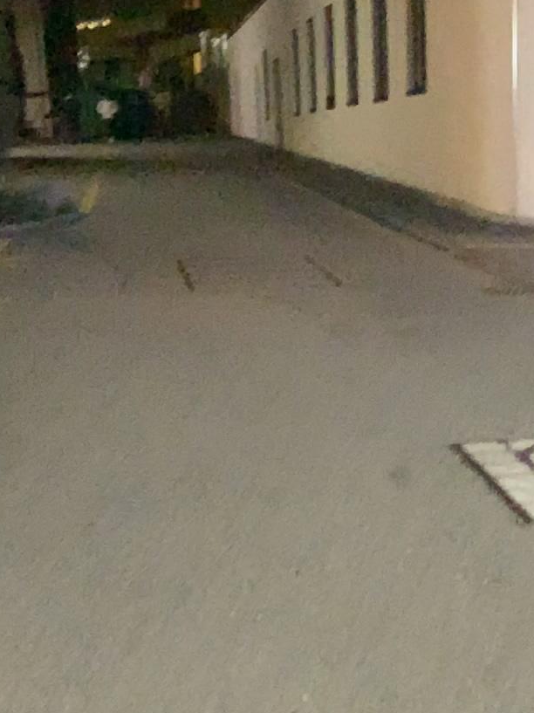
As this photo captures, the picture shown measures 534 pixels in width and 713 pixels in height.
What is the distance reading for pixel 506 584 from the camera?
162 inches

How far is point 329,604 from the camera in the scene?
399 cm

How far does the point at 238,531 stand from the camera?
182 inches

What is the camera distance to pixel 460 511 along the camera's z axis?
4767 mm

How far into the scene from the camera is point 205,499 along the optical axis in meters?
4.96

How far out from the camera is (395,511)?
479 centimetres
